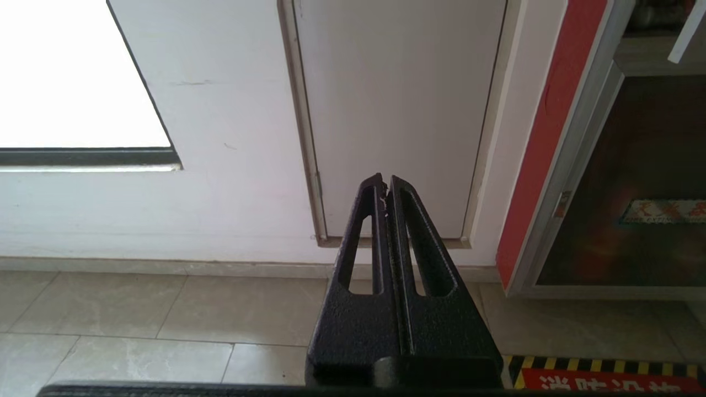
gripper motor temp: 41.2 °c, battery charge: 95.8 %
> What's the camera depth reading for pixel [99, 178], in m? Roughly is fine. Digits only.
1.22
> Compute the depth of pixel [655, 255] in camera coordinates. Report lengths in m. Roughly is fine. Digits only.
1.01
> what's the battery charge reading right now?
the battery charge is at 95.8 %.
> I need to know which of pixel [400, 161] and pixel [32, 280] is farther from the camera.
pixel [32, 280]
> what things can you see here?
i can see a black gripper, a white wall with a pale panel, a bright window, a metal-framed cabinet, a tiled floor and a red floor sign with striped edging.
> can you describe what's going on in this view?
a black gripper with its two fingers together points toward a white wall with a pale panel or door set into it. there's a bright window on the left, and a red strip and a metal-framed cabinet with a dark front on the right. the floor is light tile, with a red sign edged in black and yellow stripes near the bottom right.
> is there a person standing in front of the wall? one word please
no
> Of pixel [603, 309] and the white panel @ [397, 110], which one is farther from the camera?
pixel [603, 309]
